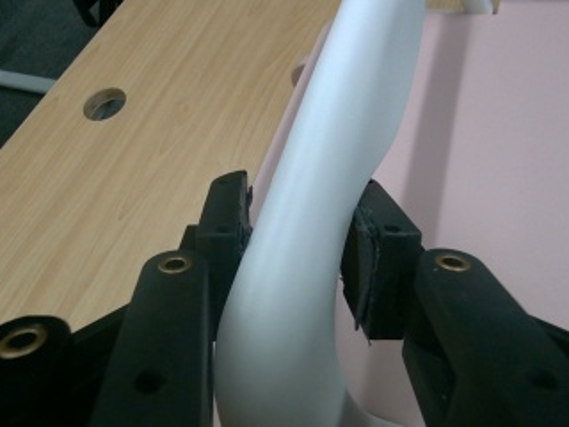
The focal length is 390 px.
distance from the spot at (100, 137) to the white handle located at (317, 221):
371 millimeters
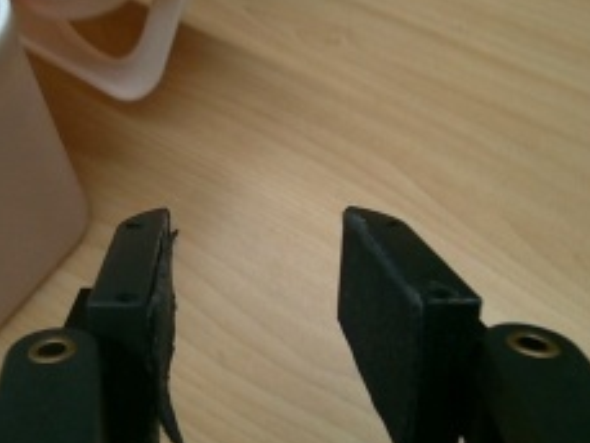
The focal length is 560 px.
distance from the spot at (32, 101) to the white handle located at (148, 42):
78 millimeters
